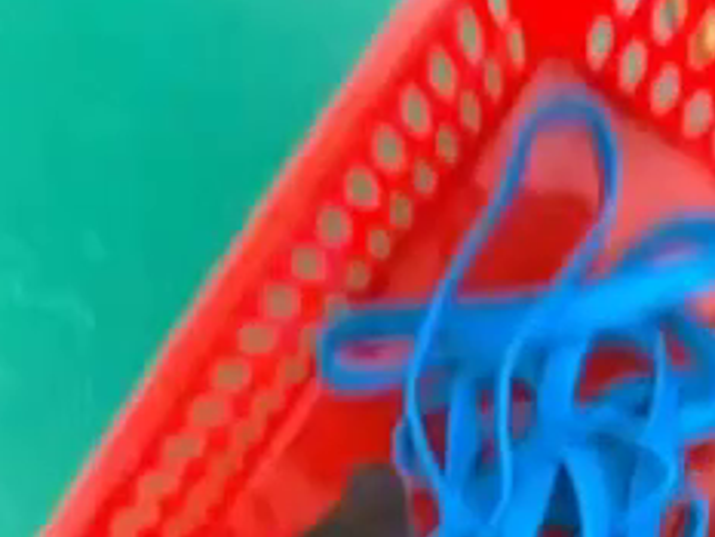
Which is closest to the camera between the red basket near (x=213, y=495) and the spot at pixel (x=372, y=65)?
the spot at pixel (x=372, y=65)
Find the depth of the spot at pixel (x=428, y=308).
about 18.2 centimeters
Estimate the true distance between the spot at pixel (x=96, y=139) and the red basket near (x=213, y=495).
about 7.2 centimeters
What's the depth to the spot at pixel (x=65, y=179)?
about 20.4 centimeters
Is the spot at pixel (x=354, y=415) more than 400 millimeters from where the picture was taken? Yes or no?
no
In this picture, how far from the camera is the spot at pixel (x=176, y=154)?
about 20.0 centimeters
